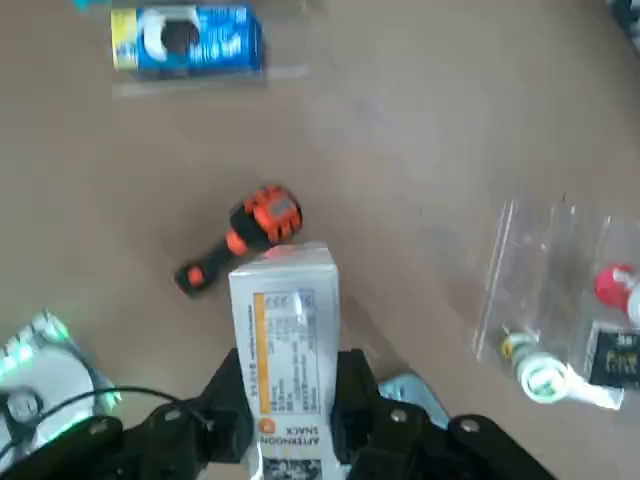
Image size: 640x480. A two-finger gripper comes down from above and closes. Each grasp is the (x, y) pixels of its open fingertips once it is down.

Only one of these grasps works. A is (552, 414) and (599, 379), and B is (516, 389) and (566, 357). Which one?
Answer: B

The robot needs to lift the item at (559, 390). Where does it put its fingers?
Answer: [[509, 383], [562, 352]]

